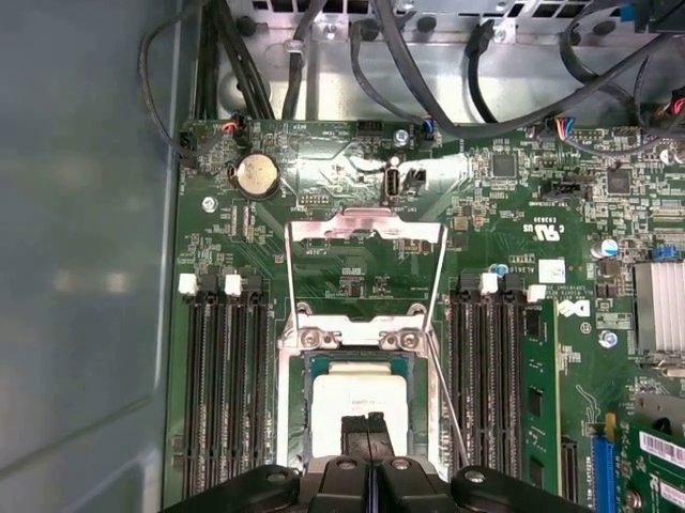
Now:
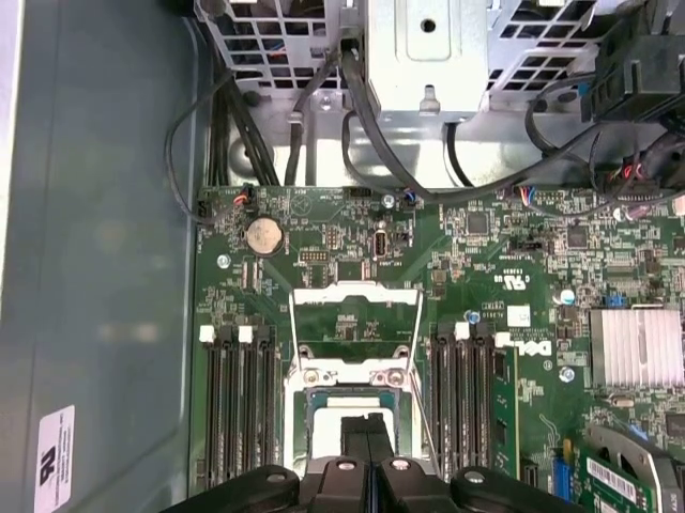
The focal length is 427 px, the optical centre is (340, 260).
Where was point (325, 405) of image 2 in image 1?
[327, 372]
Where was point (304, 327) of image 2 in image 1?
[303, 281]
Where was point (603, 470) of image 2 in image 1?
[663, 445]
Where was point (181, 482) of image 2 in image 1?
[155, 461]
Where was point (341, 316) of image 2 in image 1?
[346, 270]
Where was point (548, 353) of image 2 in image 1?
[586, 314]
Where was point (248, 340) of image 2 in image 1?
[236, 291]
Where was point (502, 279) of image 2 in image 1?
[532, 229]
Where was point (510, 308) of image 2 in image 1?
[541, 262]
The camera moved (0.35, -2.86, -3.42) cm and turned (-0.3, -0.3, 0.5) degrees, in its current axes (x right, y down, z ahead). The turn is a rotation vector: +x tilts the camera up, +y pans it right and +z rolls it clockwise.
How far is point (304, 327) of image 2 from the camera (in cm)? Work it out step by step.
Same point in image 1: (303, 281)
Lens distortion: small
With the camera's turn undone = (303, 281) rotated by (0.3, 0.3, -0.5) degrees = (305, 279)
Disparity in y = 279 - 327 = -48 px
Pixels from centre = 279 - 260 = 19 px
Depth = (focal length · move down - pixels from centre · move ahead) / disparity = (427 · (-2.86) - 19 · (-3.42)) / (-48) = (-1221.22 - (-64.98)) / (-48) = -1156.24 / (-48) = 24.1 cm
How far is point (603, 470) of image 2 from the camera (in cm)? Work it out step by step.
Same point in image 1: (663, 445)
Lens distortion: small
With the camera's turn undone = (663, 445) rotated by (0.3, 0.3, -0.5) degrees = (667, 440)
Disparity in x = 667 - 603 = 64 px
Pixels from centre = 667 - 340 = 327 px
Depth = (focal length · move right - pixels from centre · move ahead) / disparity = (427 · 0.35 - 327 · (-3.42)) / 64 = (149.45 - (-1118.34)) / 64 = 1267.79 / 64 = 19.8 cm
